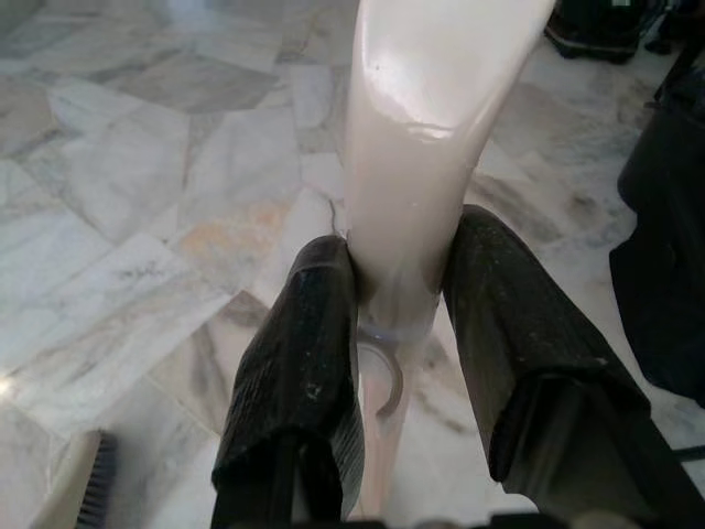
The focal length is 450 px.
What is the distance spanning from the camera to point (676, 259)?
82.1 centimetres

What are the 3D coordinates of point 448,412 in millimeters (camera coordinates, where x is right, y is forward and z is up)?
(172, 810, -279)

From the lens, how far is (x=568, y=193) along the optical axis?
116.8cm

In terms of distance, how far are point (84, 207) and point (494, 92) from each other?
4.105 ft

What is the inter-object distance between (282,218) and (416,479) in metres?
0.647

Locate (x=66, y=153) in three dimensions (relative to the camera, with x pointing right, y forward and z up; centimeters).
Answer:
(-79.8, 122.9, 29.2)

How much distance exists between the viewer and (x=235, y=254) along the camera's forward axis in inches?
40.17

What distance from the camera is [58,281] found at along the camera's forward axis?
0.967 metres

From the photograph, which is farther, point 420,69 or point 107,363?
point 107,363

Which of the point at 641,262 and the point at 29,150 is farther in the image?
the point at 29,150

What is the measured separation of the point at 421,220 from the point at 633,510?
5.3 centimetres

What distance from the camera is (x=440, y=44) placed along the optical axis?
0.207 ft

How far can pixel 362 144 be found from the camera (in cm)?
7.0

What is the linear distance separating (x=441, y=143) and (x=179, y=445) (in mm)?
838

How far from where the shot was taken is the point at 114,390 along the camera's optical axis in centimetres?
82.4

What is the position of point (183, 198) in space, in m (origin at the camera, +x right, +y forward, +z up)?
(-0.432, 1.124, 0.152)

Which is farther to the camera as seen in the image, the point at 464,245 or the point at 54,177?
the point at 54,177

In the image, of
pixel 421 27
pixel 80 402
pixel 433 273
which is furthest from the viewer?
pixel 80 402

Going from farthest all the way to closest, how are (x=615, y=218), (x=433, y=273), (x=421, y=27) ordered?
(x=615, y=218) > (x=433, y=273) > (x=421, y=27)

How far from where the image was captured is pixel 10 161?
1.204 meters

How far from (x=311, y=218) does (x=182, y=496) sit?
0.635m

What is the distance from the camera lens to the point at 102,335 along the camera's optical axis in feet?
2.925
